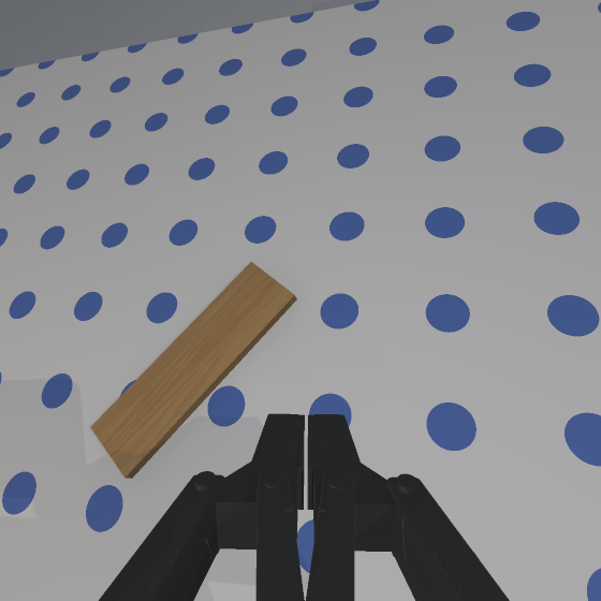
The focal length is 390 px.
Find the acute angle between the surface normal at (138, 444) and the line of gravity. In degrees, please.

0

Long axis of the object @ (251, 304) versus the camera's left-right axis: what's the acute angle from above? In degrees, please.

47

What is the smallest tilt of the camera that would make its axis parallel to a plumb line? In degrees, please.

29

